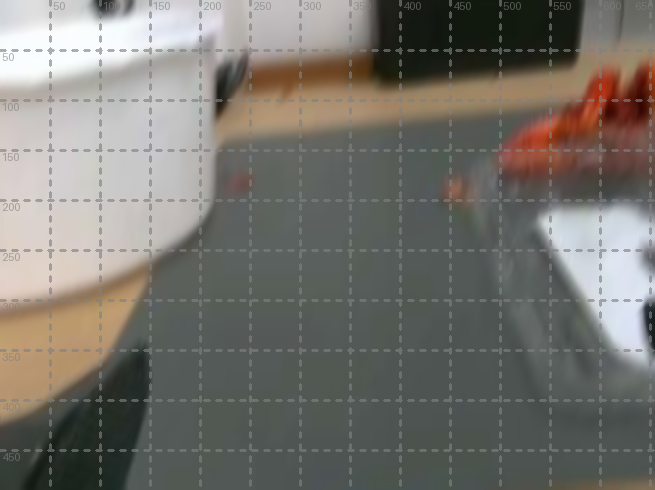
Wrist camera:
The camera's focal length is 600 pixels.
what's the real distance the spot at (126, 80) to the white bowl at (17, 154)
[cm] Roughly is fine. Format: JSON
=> {"value_cm": 6}
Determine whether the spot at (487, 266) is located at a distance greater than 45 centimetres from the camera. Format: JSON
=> {"value": false}
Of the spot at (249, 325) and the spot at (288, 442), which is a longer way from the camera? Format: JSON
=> {"value": "spot at (249, 325)"}
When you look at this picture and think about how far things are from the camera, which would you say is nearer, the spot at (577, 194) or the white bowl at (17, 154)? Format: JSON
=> {"value": "white bowl at (17, 154)"}
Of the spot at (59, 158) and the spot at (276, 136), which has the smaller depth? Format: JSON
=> {"value": "spot at (59, 158)"}
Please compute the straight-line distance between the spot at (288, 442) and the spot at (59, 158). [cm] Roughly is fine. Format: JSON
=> {"value_cm": 16}
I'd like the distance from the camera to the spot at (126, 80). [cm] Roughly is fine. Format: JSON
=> {"value_cm": 30}
